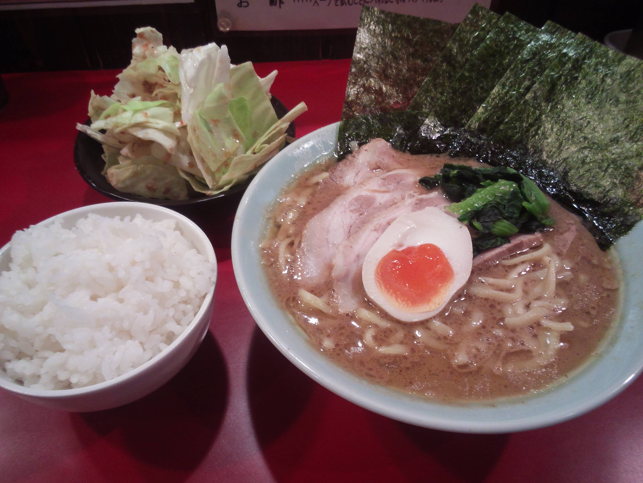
How big is the black plate at (x=103, y=187) along its longest side in cm?
=> 13.5cm
How broad is the soft-boiled egg half at (x=418, y=265) in cm?
=> 4.4cm
Tell me the distance between the camera and the chashu pork slice at (x=348, y=221). Measure in cm.
=> 23.5cm
